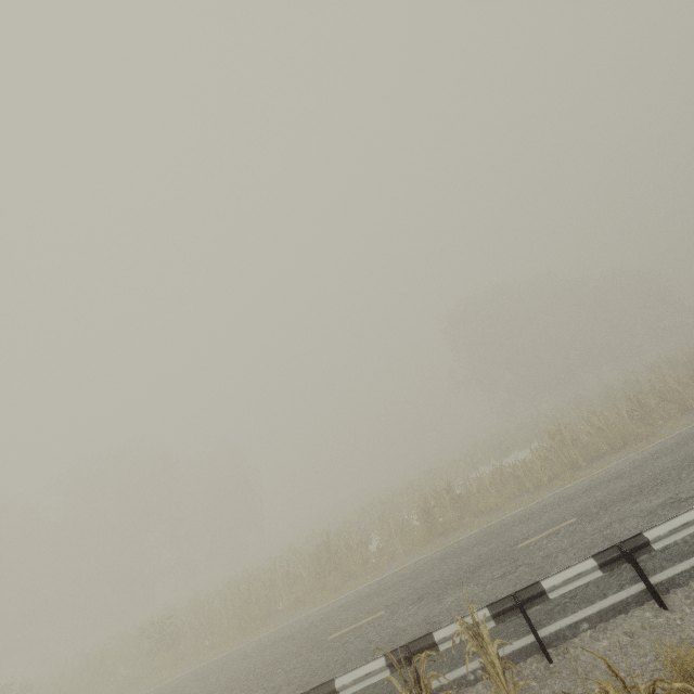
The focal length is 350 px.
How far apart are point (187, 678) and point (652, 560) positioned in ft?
49.8

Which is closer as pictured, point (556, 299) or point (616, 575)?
point (616, 575)

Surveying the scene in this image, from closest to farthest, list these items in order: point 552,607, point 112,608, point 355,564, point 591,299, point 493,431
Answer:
point 552,607
point 355,564
point 112,608
point 591,299
point 493,431

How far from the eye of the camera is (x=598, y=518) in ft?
28.9

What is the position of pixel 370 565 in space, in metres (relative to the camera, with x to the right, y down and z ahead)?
(1.02, 9.57, 15.20)

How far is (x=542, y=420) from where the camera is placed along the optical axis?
1196 inches

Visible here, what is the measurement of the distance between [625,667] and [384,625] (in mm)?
5646

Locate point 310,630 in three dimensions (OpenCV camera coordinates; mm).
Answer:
(-1149, 8970, 10977)

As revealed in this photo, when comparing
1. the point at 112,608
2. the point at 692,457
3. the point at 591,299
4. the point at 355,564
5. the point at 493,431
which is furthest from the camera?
the point at 493,431

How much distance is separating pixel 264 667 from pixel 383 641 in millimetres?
4332

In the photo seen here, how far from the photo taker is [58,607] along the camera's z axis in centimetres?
3120

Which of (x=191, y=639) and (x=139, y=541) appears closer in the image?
(x=191, y=639)

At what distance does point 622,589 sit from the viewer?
6.10 metres

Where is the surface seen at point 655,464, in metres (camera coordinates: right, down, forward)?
(9.26, 3.53, 10.41)

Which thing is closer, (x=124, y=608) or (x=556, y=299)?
(x=124, y=608)

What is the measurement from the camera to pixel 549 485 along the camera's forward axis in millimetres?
14344

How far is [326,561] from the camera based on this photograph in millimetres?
16781

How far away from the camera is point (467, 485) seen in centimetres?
1706

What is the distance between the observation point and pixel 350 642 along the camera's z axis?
886cm
